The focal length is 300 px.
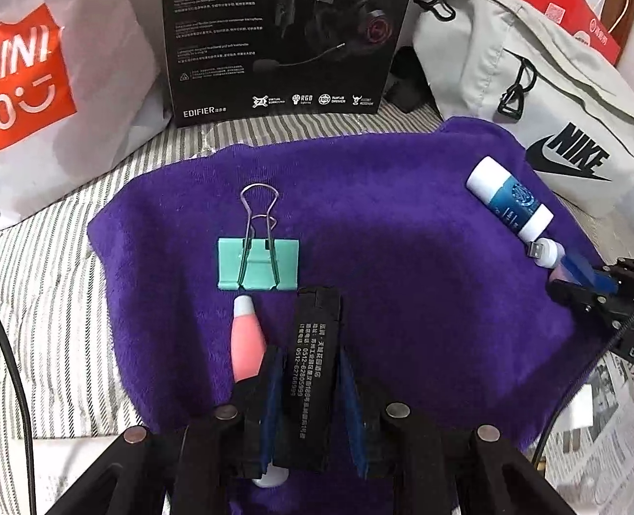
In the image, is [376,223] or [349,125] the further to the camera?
[349,125]

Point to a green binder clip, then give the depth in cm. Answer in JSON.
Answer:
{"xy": [258, 263], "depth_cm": 15.0}

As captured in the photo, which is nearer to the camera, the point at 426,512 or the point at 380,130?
the point at 426,512

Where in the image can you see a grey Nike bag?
(535,85)

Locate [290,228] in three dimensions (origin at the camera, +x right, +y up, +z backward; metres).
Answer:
(-0.016, 0.018, -0.183)

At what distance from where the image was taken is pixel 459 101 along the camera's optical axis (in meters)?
0.261

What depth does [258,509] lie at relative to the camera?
91mm

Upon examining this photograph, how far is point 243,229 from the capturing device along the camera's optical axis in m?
0.177

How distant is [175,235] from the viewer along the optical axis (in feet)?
0.512

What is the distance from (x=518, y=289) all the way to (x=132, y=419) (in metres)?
0.253

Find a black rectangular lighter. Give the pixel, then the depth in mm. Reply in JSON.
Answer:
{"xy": [315, 359], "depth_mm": 115}

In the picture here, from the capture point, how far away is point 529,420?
126mm

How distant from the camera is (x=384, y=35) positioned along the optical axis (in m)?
0.220

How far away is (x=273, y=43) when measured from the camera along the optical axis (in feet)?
0.674

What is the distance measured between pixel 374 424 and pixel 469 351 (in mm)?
105

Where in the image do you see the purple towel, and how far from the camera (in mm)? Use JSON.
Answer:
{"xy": [403, 290], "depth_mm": 167}

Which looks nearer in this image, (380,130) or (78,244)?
(78,244)

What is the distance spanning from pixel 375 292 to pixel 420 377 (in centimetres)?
5.3

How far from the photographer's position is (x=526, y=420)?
12.6 cm

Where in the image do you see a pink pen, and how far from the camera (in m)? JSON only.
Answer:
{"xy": [247, 339], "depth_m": 0.129}

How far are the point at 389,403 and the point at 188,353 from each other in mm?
94

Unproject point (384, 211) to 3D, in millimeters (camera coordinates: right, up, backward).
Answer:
(47, 32, -202)

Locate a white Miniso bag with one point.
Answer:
(26, 80)
